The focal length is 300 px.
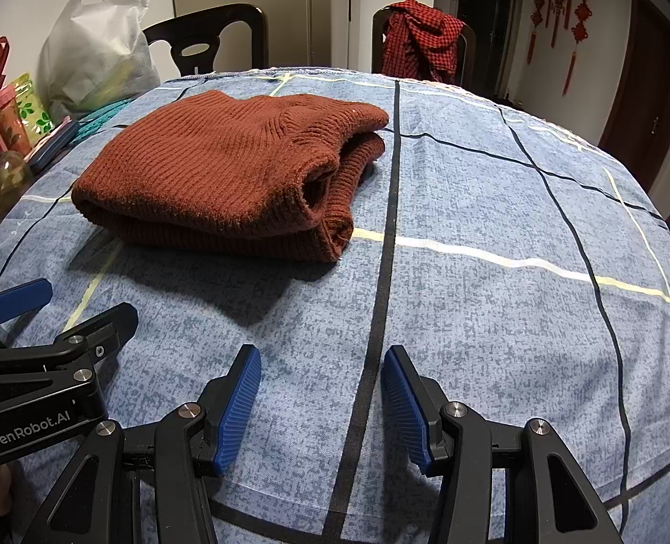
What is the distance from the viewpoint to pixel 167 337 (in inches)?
4.84

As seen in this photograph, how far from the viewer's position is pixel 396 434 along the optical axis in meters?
0.10

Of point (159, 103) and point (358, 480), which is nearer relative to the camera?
point (358, 480)

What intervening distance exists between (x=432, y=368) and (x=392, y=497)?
0.190ft

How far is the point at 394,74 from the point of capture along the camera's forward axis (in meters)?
0.90

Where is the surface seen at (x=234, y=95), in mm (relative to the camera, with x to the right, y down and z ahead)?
(-139, -254, 353)

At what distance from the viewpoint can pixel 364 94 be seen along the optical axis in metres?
0.33

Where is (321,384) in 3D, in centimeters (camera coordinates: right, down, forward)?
(-0.5, 4.6, 11.5)

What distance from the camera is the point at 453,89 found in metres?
0.42

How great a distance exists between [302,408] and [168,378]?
0.06 metres

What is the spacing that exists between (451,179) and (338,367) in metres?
0.17

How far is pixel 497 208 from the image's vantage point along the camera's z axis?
0.20 meters

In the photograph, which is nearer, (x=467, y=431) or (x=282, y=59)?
(x=467, y=431)

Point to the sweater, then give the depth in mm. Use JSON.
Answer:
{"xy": [226, 182], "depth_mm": 142}

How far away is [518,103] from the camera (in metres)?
2.38

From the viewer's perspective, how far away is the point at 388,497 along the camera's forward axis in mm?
85

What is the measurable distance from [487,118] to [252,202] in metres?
0.36

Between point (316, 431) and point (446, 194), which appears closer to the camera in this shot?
point (316, 431)
